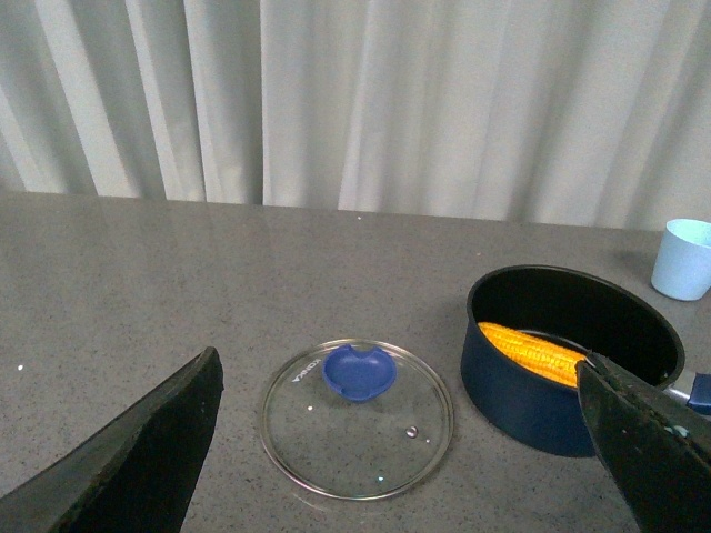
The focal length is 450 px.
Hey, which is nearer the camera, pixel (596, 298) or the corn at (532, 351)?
The corn at (532, 351)
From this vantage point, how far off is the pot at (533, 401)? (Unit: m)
0.33 metres
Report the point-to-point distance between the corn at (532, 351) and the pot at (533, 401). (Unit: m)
0.05 metres
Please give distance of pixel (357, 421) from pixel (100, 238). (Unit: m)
0.52 metres
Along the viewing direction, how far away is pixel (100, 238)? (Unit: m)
0.67 metres
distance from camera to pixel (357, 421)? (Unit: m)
0.38 metres
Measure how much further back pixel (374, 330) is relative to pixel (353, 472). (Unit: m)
0.15 metres
